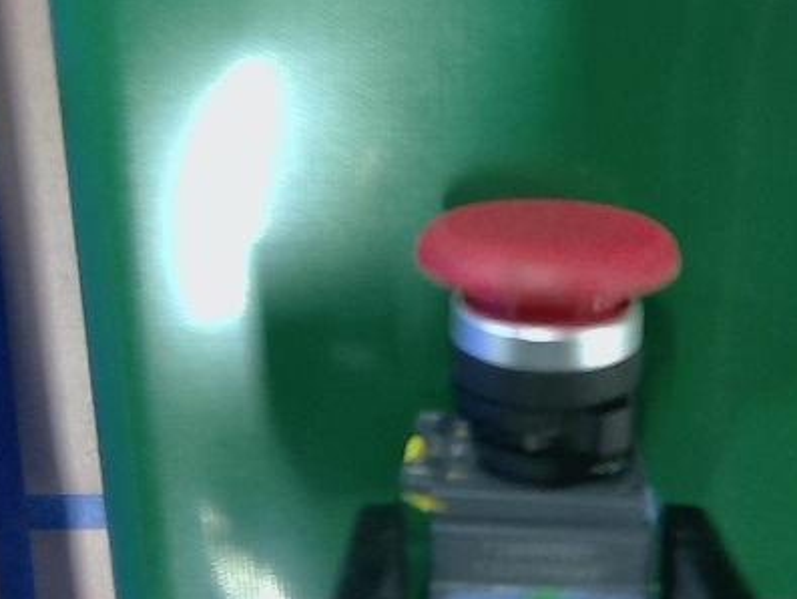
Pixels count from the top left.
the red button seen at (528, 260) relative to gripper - Left by 0.4 centimetres, up by 5.3 centimetres, back by 1.0 centimetres
